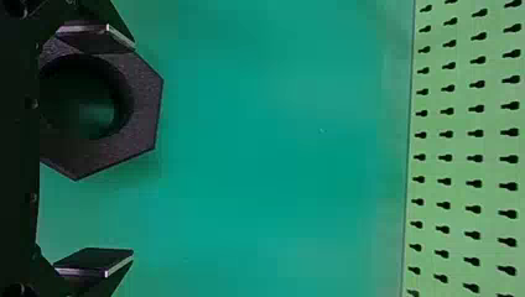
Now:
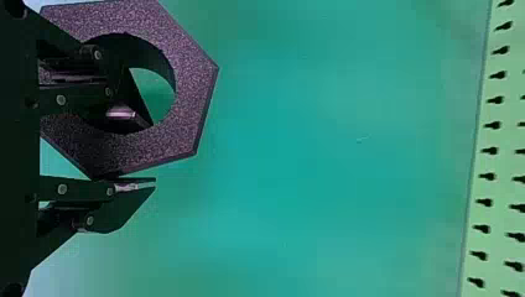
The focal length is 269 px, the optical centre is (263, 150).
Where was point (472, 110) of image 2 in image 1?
[406, 101]
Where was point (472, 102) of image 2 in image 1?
[405, 92]
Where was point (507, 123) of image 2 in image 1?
[432, 111]
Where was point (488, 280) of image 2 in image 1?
[424, 244]
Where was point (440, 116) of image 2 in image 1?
[382, 107]
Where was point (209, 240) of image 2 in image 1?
[187, 239]
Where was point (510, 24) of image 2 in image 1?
[430, 27]
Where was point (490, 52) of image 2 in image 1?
[417, 51]
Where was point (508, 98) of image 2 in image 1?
[431, 90]
